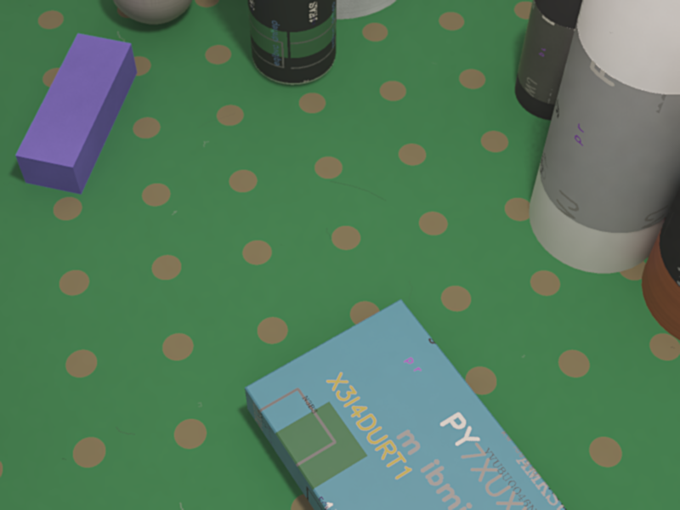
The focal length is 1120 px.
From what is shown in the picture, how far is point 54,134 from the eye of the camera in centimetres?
64.0

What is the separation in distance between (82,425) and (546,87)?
32.7cm

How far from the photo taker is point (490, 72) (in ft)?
2.311

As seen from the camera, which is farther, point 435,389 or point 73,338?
point 73,338

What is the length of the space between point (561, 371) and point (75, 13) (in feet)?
1.277

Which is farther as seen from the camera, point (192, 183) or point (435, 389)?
point (192, 183)

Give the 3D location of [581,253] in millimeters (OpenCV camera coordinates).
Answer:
(132, -1, 612)

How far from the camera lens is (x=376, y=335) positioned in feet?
1.872

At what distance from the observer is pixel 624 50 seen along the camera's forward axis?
0.487m

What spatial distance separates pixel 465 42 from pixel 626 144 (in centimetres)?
21.2

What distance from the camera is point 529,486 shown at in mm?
527

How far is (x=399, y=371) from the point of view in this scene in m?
0.559

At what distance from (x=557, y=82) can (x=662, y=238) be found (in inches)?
4.95

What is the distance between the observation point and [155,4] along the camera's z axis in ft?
2.259

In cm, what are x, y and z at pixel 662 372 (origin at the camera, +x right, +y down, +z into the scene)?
(17.0, 6.2, 59.0)

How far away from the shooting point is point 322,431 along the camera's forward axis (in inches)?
21.31

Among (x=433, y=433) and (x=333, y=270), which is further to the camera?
(x=333, y=270)

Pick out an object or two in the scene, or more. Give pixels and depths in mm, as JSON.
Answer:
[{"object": "block", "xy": [77, 114], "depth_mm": 649}]
